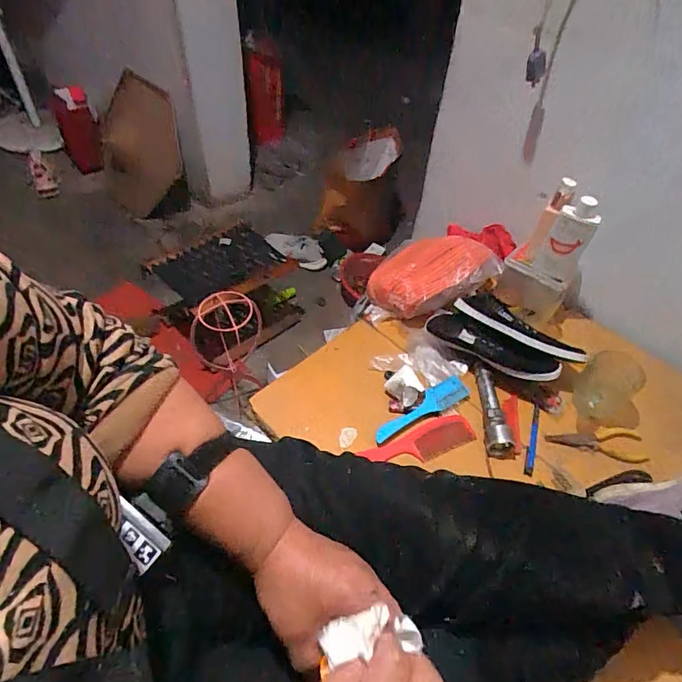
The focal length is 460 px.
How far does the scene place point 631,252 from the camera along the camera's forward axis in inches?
30.05

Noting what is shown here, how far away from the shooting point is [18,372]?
0.266 metres

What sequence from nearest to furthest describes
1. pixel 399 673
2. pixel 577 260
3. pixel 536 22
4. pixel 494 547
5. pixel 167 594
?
pixel 399 673 → pixel 167 594 → pixel 494 547 → pixel 536 22 → pixel 577 260

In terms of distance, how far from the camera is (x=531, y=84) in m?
0.731

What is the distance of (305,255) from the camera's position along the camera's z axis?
5.087 ft

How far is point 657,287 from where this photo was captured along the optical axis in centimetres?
79.3

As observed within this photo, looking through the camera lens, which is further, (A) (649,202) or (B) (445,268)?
(B) (445,268)

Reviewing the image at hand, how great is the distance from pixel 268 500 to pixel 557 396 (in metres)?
0.580

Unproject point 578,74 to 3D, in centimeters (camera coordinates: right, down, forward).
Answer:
(38.2, -42.7, 74.9)

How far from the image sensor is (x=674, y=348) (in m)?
0.818

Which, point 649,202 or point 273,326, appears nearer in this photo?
point 649,202

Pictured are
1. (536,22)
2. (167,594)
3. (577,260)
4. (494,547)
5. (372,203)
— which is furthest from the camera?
(372,203)

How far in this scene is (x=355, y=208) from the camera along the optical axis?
4.654 ft

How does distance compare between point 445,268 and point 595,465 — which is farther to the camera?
point 445,268

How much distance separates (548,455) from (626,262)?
351 millimetres

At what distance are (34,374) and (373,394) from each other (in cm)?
57.1

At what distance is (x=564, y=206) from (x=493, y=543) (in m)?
0.545

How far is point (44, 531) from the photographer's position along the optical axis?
0.663 feet

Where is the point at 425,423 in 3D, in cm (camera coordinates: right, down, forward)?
(13.4, 13.1, 72.9)

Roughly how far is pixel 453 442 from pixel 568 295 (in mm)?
358

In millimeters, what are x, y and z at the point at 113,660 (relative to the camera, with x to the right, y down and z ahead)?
(-109, 152, 216)

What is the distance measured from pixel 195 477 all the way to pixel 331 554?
11.9 centimetres

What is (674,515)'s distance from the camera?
1.718 feet
